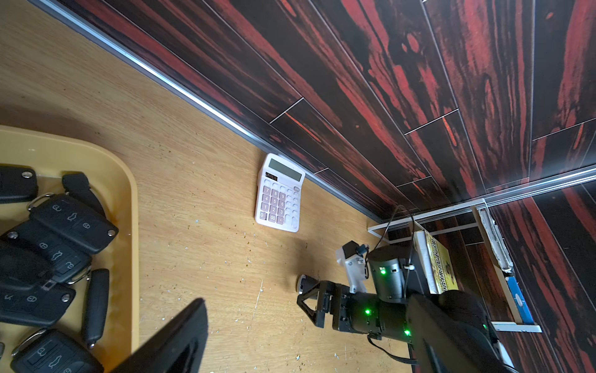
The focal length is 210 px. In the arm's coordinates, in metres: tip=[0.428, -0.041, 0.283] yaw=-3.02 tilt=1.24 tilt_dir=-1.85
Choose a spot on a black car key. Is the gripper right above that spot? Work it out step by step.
Black car key: at (63, 214)
Going straight down, the gripper lands at: (132, 325)
Gap right in the picture ~ -0.103 m
Gap up in the picture ~ 0.089 m
Picture right, in the arm's axes = (cos(yaw), sin(yaw)) = (cos(-3.02), sin(-3.02)) = (-0.993, -0.121)
Picture up, in the arm's axes = (-sin(yaw), cos(yaw)) = (0.121, -0.993)
Move = gap right * picture right + gap up * picture up = -0.103 * (-0.993, -0.121) + 0.089 * (0.121, -0.993) = (0.113, -0.076) m
New position = tip + move = (0.428, -0.041) + (0.113, -0.076) = (0.541, -0.117) m
Distance to move = sqrt(0.113**2 + (-0.076)**2) = 0.136 m
Lined up (within 0.02 m)? 0.136 >= 0.02, so no
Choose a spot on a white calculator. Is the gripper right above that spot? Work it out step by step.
White calculator: at (280, 175)
Going straight down, the gripper lands at: (132, 325)
Gap right in the picture ~ 0.172 m
Gap up in the picture ~ 0.282 m
Picture right, in the arm's axes = (cos(yaw), sin(yaw)) = (cos(-3.02), sin(-3.02)) = (-0.993, -0.121)
Picture up, in the arm's axes = (-sin(yaw), cos(yaw)) = (0.121, -0.993)
Move = gap right * picture right + gap up * picture up = 0.172 * (-0.993, -0.121) + 0.282 * (0.121, -0.993) = (-0.137, -0.301) m
New position = tip + move = (0.428, -0.041) + (-0.137, -0.301) = (0.291, -0.342) m
Distance to move = sqrt((-0.137)**2 + (-0.301)**2) = 0.331 m
Lined up (within 0.02 m)? 0.331 >= 0.02, so no
